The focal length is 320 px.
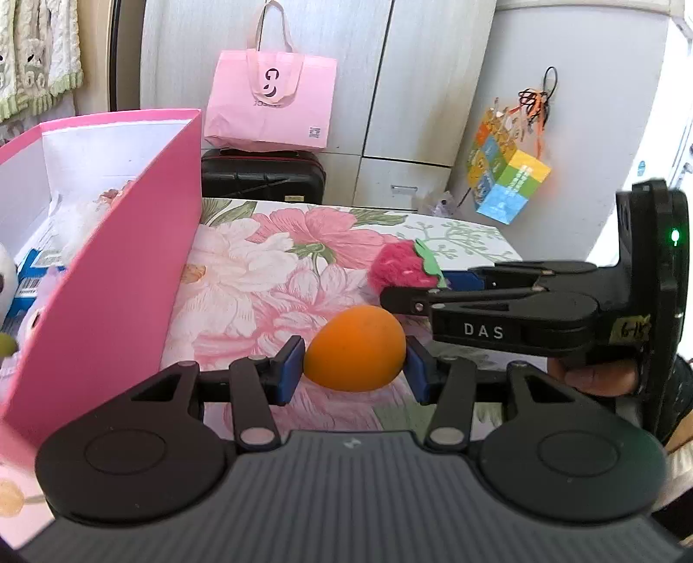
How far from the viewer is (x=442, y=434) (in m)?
0.059

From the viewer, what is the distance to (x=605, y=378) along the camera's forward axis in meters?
0.117

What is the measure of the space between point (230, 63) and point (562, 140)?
818 mm

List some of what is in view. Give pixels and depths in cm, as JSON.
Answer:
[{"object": "orange egg-shaped soft toy", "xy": [354, 347], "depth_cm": 12.7}, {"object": "fuzzy pink strawberry toy", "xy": [400, 264], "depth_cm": 21.6}, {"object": "open pink box", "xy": [108, 277], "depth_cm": 10.1}, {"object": "pink paper bag", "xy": [271, 104], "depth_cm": 69.9}, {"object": "black suitcase", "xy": [262, 176], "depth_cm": 72.4}, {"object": "flower-print bedspread", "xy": [269, 269], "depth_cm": 25.9}]

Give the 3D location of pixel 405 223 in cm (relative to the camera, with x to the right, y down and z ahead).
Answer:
(6.4, -5.1, 36.8)

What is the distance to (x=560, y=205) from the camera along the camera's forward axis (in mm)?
600

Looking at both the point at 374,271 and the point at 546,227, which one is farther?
the point at 546,227

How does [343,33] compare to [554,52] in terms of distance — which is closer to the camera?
[554,52]

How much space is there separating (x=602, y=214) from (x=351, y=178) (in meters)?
0.746

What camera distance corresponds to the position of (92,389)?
3.21 inches

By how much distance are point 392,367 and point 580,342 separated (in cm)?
8.2

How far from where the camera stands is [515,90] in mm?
732

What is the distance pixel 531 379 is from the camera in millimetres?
81

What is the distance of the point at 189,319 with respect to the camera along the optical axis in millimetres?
201

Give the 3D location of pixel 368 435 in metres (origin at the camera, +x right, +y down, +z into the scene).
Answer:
(0.004, 0.033, 0.058)

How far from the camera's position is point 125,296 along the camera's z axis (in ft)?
0.390

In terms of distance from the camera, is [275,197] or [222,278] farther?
[275,197]

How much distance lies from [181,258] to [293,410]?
0.466 feet
